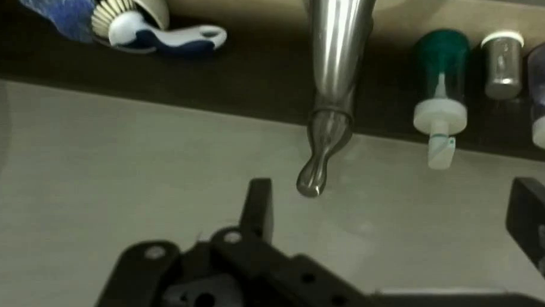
Prompt: distance from the brush seen at column 126, row 28 to the faucet seen at column 338, row 26 (inches)? Write numbers in words.
Response: eleven inches

Prompt: How far off is the brush seen at column 126, row 28 from whoever took this picture (inches)? Write numbers in words.
Response: twenty-two inches

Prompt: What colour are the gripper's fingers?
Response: Black

Prompt: Give me the direct distance from pixel column 88, row 146 to pixel column 489, row 294. Measure in inches. Write numbers in words.
Response: twenty-three inches

Prompt: From this vantage point, how far off is pixel column 88, row 146 (inches)? Write numbers in words.
Response: twenty-four inches

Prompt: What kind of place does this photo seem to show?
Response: A sink area

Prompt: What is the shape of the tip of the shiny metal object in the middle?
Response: It narrows to a neck and then widens into a rounded, bulb-like end.

